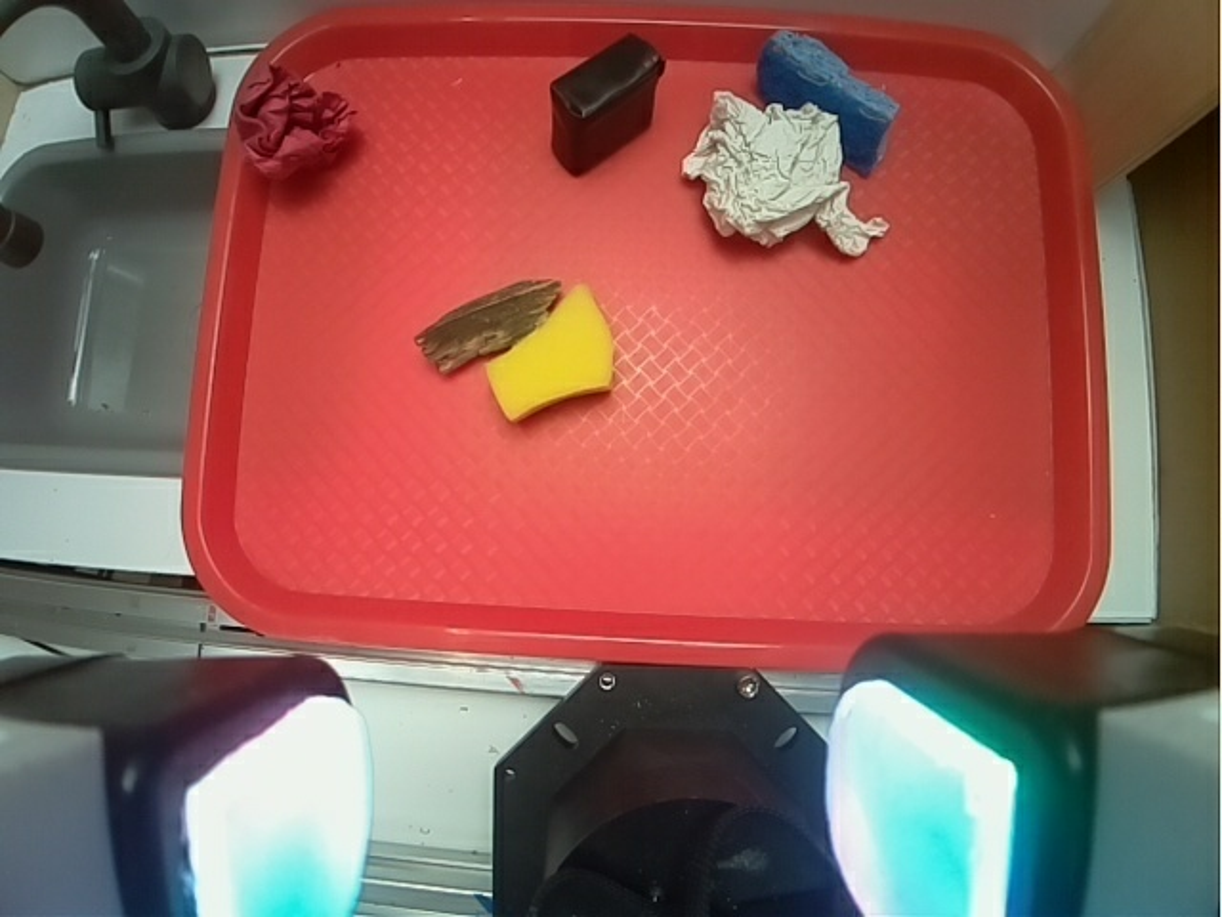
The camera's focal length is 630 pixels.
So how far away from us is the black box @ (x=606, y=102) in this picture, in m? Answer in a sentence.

The black box @ (x=606, y=102) is at a depth of 0.261m.

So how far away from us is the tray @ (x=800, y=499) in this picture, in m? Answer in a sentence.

The tray @ (x=800, y=499) is at a depth of 0.283m.

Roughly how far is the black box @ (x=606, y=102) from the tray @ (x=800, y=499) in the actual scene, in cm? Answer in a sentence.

The tray @ (x=800, y=499) lies at a distance from the black box @ (x=606, y=102) of about 19.2cm.

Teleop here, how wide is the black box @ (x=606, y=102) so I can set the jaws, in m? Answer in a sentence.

A gripper closing on the black box @ (x=606, y=102) needs an opening of about 0.057m.

